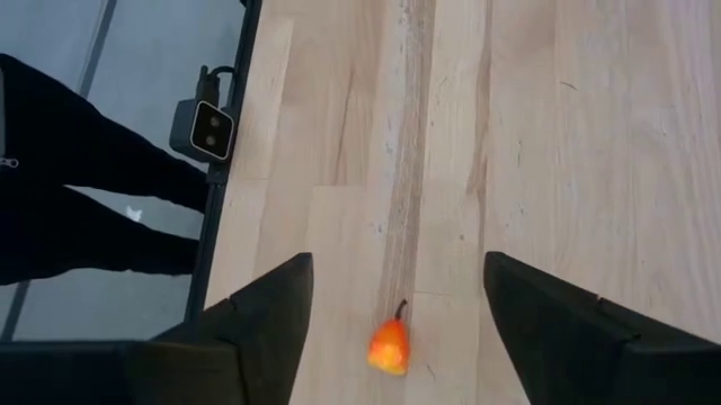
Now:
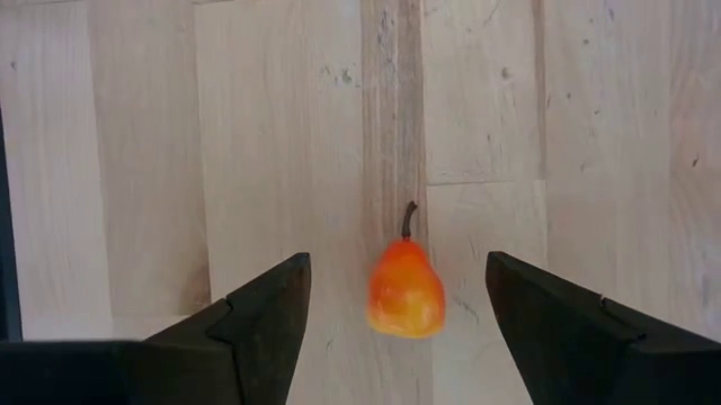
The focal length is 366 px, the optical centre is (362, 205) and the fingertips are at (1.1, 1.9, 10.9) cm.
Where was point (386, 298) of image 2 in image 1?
[376, 348]
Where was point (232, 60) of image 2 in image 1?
[326, 215]
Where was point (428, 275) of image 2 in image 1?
[402, 340]
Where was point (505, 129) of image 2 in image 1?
[459, 267]
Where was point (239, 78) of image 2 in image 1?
[327, 224]
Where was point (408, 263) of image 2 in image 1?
[392, 332]
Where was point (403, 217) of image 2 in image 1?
[398, 307]
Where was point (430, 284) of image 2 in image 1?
[403, 344]
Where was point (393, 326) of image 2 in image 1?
[376, 362]
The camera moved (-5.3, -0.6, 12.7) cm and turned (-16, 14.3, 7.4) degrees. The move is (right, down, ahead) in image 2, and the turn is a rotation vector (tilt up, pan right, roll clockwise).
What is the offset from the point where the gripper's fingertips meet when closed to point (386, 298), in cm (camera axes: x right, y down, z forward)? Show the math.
Match in image 1: (376, 348)
Lens distortion: small
Corrected for the turn = (376, 348) rotated by (16, -14.3, -7.4) degrees = (296, 243)
Parallax in x = 296 − 386 = -90 px
Pixels from centre = 296 − 362 = -66 px
Depth = (focal length × move right − pixels from centre × move ahead) / parallax = (366 × (-5.3) − (-66) × 12.7) / (-90) = (-1939.8 − (-838.2)) / (-90) = -1101.6 / (-90) = 12.2 cm
Right of the camera = (x − centre x) × depth / focal length = (386 − 362) × 12.2 / 366 = 0.8 cm
Down from the camera = (y − centre y) × depth / focal length = (298 − 205) × 12.2 / 366 = 3.1 cm
Offset = (right, down, depth) − fingertips = (0.8, 3.1, 12.2) − (1.1, 1.9, 10.9) = (-0.3, 1.2, 1.3) cm
Between the fingers? maybe
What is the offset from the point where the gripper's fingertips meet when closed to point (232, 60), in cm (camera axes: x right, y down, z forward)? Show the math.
Match in image 1: (326, 215)
Lens distortion: small
Corrected for the turn = (326, 215) rotated by (16, -14.3, -7.4) degrees = (221, 119)
Parallax in y = 119 − 60 = 59 px
Pixels from centre = 119 − 205 = -86 px
Depth = (focal length × move down − pixels from centre × move ahead) / parallax = (366 × (-0.6) − (-86) × 12.7) / 59 = (-219.6 − (-1092.2)) / 59 = 872.6 / 59 = 14.8 cm
Right of the camera = (x − centre x) × depth / focal length = (232 − 362) × 14.8 / 366 = -5.3 cm
Down from the camera = (y − centre y) × depth / focal length = (60 − 205) × 14.8 / 366 = -5.9 cm
Offset = (right, down, depth) − fingertips = (-5.3, -5.9, 14.8) − (1.1, 1.9, 10.9) = (-6.4, -7.8, 3.9) cm
Between the fingers? no
